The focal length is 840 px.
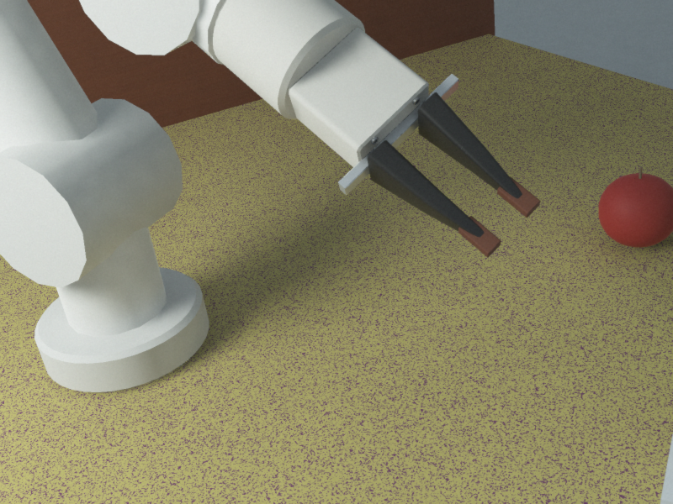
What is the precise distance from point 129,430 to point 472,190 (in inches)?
16.76

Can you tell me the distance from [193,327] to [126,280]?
0.066 metres

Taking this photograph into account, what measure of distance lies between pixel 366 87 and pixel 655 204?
31.2 cm

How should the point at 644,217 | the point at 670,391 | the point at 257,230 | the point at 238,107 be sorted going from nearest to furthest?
the point at 670,391 < the point at 644,217 < the point at 257,230 < the point at 238,107

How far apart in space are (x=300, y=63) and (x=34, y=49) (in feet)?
0.672

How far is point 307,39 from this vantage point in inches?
18.69

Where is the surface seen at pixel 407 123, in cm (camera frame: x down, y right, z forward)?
(-7.5, 4.1, 48.5)

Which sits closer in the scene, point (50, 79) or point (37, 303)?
point (50, 79)

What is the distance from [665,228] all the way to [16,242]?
0.502 meters

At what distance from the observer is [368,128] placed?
472 millimetres

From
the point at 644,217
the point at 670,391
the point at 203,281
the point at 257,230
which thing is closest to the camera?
the point at 670,391

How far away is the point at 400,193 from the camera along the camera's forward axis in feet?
1.576

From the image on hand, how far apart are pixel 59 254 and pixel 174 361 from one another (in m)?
0.122

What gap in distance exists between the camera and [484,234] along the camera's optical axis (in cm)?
45.9

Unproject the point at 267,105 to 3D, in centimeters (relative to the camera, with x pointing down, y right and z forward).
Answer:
(-20.2, -9.4, 114.8)

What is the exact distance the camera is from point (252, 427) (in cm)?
57.3

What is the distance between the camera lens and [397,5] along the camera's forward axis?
3.984 feet

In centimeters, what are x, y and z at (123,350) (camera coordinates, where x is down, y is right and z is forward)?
(7.2, -15.6, 61.2)

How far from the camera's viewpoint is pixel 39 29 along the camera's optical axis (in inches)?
22.75

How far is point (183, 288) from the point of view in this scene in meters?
0.678

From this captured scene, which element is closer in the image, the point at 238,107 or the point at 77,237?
the point at 77,237

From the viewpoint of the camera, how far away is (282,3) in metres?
0.485
